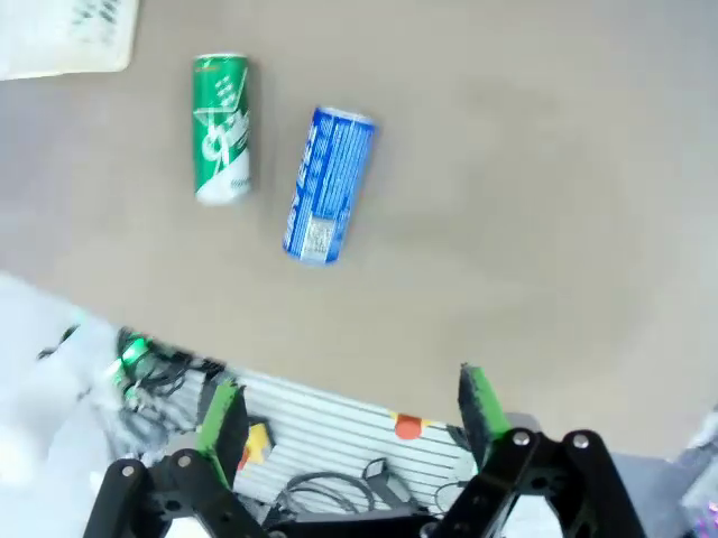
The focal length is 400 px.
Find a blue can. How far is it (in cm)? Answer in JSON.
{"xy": [338, 146], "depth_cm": 30.3}
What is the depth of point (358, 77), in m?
0.323
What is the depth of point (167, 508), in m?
0.093
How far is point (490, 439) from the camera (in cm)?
10.7
